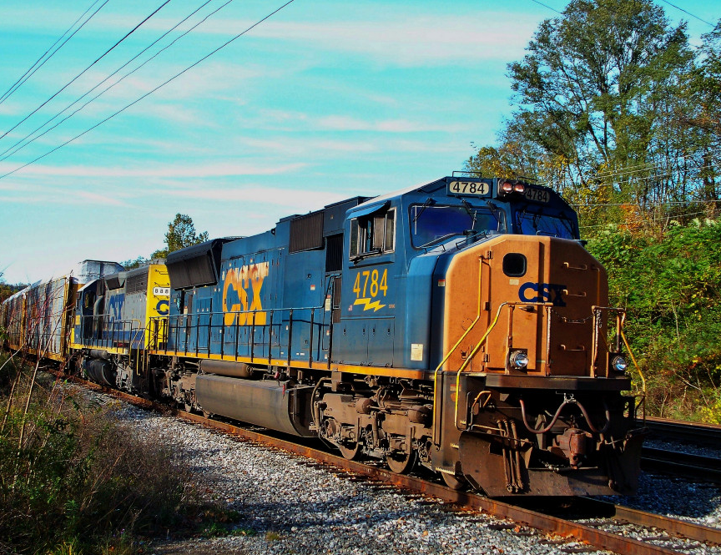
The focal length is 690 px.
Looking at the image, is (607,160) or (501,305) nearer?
(501,305)

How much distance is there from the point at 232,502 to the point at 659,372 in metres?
13.2

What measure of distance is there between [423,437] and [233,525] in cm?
219

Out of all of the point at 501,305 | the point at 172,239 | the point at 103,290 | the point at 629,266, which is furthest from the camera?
the point at 172,239

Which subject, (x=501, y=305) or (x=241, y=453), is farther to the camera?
(x=241, y=453)

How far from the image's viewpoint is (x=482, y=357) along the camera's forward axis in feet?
22.6

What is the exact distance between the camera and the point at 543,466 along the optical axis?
6.79m

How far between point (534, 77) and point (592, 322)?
31.6 m

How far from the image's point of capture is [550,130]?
35.3m

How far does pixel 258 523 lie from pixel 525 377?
9.23 ft

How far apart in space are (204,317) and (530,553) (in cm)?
1061

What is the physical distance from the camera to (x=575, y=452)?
6.32 metres

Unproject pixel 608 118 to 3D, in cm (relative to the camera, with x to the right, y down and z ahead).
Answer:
(1176, -751, 3321)

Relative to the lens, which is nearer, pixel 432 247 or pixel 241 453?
pixel 432 247

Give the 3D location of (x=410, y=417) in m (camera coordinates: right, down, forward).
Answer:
(0.53, 1.47, 7.27)

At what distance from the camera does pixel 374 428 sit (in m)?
8.19

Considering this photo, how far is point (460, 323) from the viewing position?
6.93m

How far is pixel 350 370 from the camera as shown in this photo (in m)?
8.55

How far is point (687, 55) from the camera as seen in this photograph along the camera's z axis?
29.3 metres

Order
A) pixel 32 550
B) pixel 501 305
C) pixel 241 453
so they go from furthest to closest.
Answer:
pixel 241 453
pixel 501 305
pixel 32 550

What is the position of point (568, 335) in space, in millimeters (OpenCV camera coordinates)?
(2102, 591, 7036)

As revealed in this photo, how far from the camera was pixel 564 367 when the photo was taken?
22.9 feet

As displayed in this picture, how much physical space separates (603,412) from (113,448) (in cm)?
531
